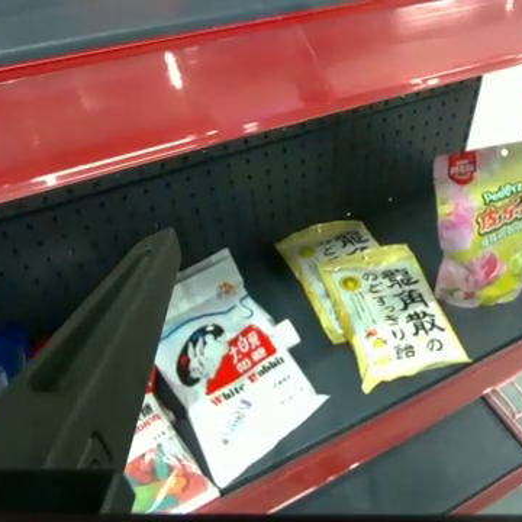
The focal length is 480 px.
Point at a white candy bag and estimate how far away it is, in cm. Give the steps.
Location: (232, 374)
Endpoints: (174, 392), (295, 332)
Size in pixels = sqrt((295 - 174)^2 + (392 - 332)^2) = 135 px
Real size ≈ 14.5 cm
Depth = focal length * real size / size in pixels = 480 * 14.5 / 135 = 51.6 cm
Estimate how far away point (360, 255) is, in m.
0.64
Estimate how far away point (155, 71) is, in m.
0.17
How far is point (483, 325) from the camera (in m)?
0.60
